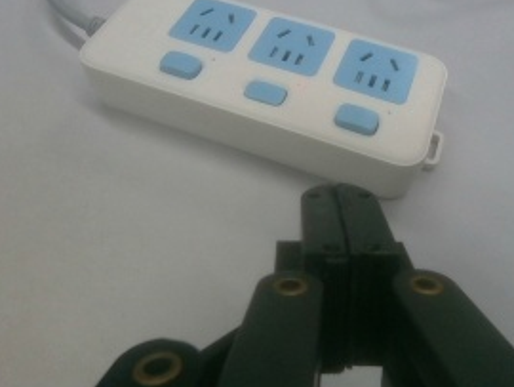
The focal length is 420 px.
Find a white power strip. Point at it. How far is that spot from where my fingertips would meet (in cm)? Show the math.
Where the fingertips would meet: pixel (330, 214), depth ≈ 11.2 cm
White power strip: pixel (299, 92), depth ≈ 18.5 cm
Ahead = object depth - fingertip depth = 18.5 - 11.2 = 7.3 cm
Right of the fingertips ≈ -0.8 cm
Down from the fingertips ≈ -5.0 cm
Distance = √(ahead² + right² + down²) = √(7.3² + (-0.8)² + (-5.0)²) = 8.9 cm
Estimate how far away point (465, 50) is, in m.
0.249
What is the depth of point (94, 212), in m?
0.183
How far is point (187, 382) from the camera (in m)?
0.054
